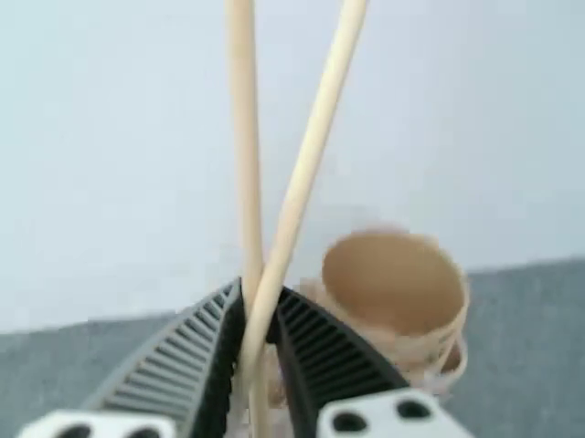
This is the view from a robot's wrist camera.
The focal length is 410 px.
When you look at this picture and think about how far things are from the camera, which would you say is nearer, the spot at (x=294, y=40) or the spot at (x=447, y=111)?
The spot at (x=294, y=40).
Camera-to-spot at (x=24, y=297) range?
39.8 cm.
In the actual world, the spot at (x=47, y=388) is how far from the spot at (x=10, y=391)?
3.1 cm.
